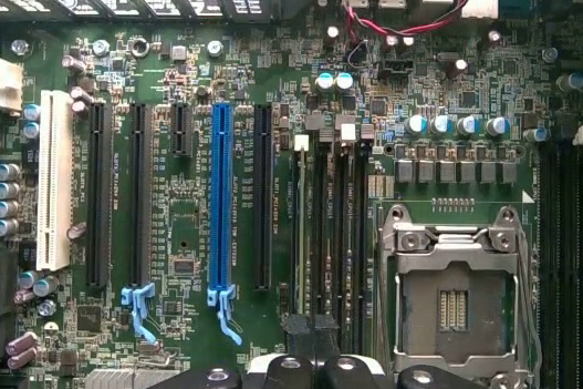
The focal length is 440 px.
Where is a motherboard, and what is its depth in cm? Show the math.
Location: (233, 184)
Edge pixels: (15, 217), (560, 205)
Span in pixels = sqrt((560 - 15)^2 + (217 - 205)^2) = 545 px
True span: about 27.6 cm
Distance = focal length * true span / span in pixels = 440 * 27.6 / 545 = 22.3 cm
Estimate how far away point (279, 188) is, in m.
0.221
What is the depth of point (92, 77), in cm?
22.2
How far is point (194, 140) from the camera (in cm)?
22.2
